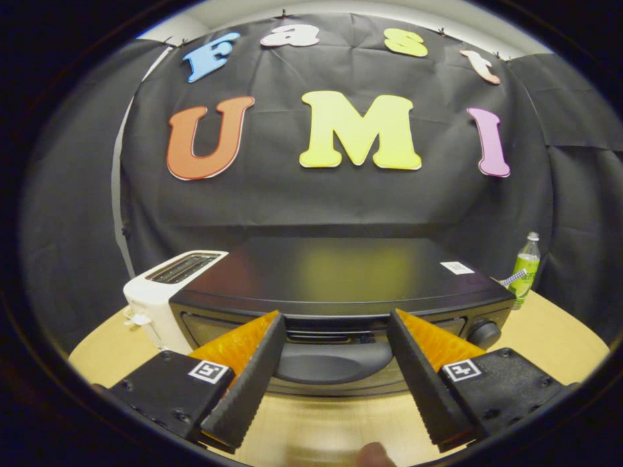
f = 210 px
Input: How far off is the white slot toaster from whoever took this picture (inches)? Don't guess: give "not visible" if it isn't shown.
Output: 8.4 inches or so.
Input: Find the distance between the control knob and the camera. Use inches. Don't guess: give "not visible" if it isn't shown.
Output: That's 4.7 inches.
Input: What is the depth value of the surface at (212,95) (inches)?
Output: The camera is 20.1 inches from the surface at (212,95).
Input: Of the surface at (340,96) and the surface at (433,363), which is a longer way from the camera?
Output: The surface at (340,96) is farther.
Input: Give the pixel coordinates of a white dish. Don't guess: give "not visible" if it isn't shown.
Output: not visible
